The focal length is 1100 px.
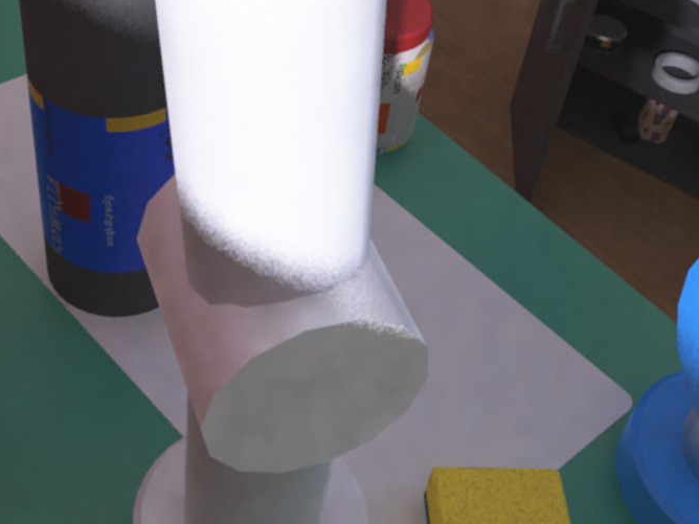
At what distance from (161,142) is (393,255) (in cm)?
20.7

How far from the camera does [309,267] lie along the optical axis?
371mm

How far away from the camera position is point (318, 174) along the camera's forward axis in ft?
1.116

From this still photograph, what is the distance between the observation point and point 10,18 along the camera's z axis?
0.858m

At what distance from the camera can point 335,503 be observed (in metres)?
0.557

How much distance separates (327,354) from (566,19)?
1540 mm

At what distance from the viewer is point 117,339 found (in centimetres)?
65.5

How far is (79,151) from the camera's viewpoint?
573 mm

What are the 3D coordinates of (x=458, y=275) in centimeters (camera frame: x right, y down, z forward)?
(7.2, 0.9, 72.7)

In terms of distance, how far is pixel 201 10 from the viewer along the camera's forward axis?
0.296 meters

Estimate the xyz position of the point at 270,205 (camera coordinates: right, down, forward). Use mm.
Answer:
(-25, -18, 345)

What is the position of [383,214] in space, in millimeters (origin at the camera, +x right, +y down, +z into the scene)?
(23, -32, 758)

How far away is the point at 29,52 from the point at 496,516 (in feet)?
1.099

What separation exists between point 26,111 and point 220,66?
0.519 m

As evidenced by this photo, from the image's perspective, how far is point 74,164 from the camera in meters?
0.581

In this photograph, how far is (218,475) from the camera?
0.472 meters
